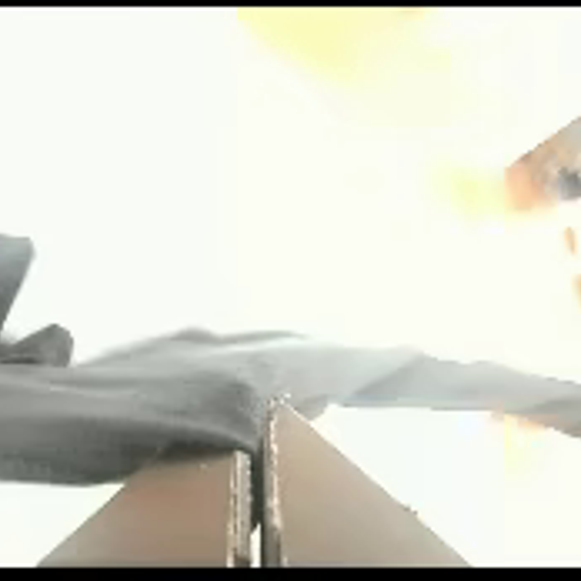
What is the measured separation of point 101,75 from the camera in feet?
1.820

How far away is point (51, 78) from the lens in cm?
50.9

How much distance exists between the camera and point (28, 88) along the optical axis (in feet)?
1.608

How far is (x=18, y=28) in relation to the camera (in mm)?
487

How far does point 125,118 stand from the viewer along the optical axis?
57.0cm

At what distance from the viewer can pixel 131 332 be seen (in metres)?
0.532
